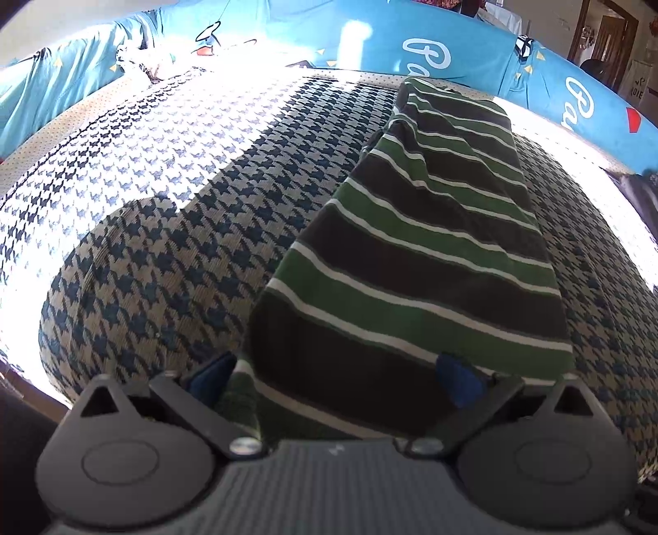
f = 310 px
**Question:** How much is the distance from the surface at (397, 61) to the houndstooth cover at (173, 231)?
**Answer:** Around 17.7in

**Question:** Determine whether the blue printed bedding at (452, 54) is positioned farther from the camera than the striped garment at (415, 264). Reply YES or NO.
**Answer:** YES

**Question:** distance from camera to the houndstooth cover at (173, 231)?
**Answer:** Around 7.5in

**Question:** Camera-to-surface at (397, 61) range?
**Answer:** Around 15.9in

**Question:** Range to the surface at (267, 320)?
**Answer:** Around 5.8in

